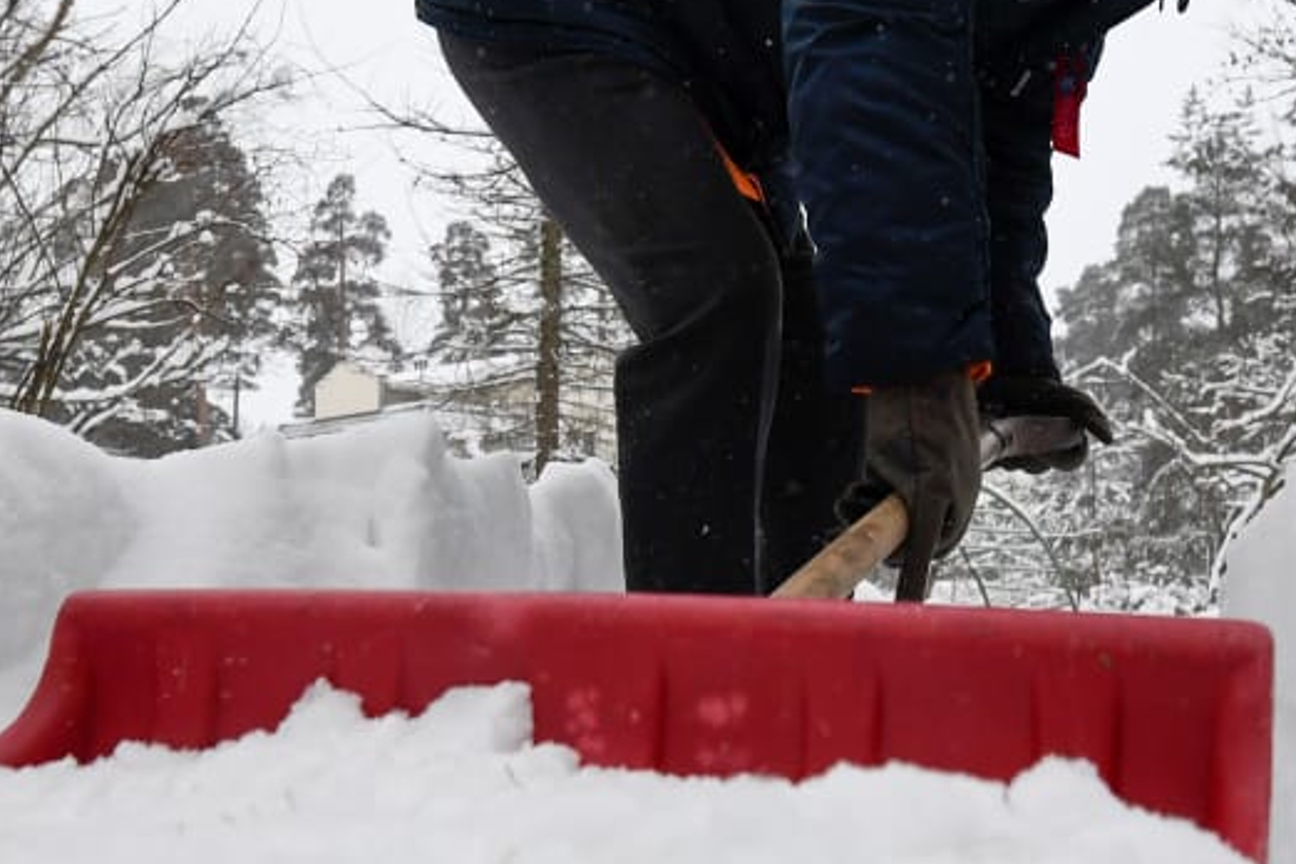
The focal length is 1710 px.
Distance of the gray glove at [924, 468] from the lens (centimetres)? 108.2 cm.
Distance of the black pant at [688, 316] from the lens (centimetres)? 135.8 cm.
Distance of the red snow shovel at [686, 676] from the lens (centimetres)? 88.3 cm.
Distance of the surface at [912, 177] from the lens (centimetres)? 106.0 cm.
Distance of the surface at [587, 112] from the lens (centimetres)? 131.7 cm.
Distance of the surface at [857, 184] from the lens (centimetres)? 106.4 cm.
